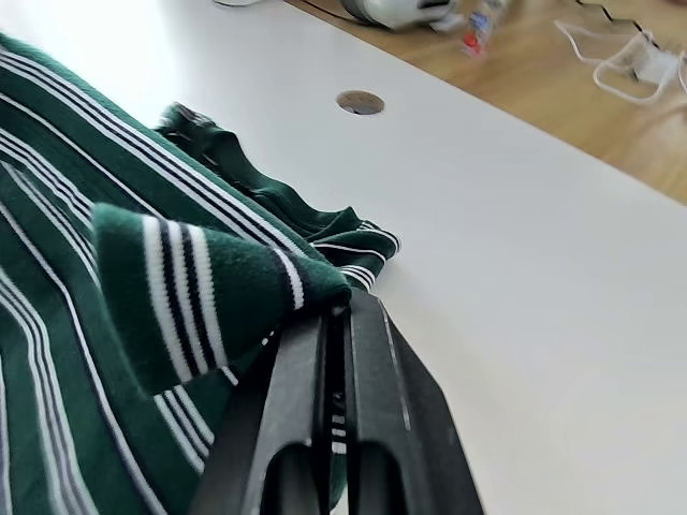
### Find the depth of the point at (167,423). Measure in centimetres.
Its depth is about 12.7 centimetres.

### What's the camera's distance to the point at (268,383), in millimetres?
Around 60 millimetres.

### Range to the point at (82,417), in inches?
Roughly 5.2 inches from the viewpoint.

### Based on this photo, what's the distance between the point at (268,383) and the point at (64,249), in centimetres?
18.8 centimetres or so.

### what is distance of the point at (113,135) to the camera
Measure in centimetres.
17.3 centimetres, roughly.

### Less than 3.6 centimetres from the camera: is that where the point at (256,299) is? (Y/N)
N

